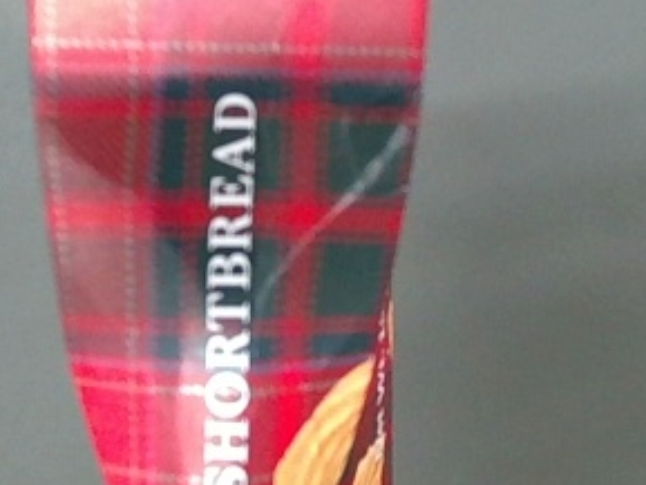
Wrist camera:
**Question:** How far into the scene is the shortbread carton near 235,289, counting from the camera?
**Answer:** 8.2 cm

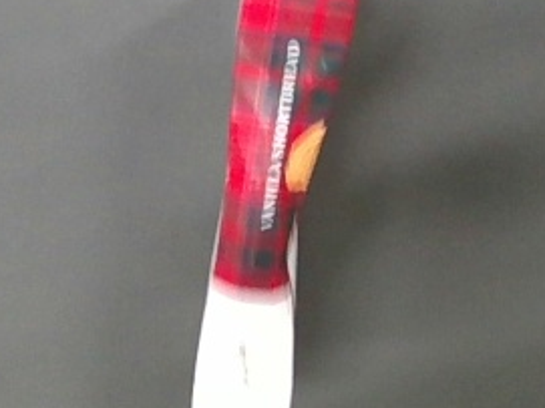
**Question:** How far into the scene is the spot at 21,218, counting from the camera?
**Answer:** 39.8 cm

